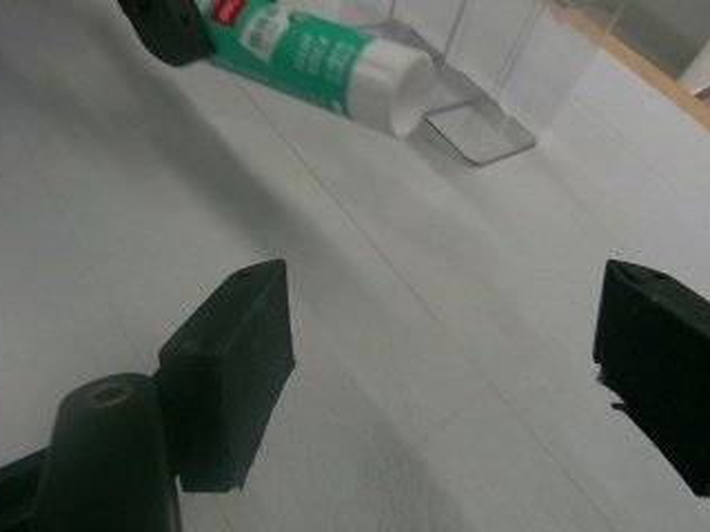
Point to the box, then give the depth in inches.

[487, 67], 8 in

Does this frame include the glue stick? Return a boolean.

true

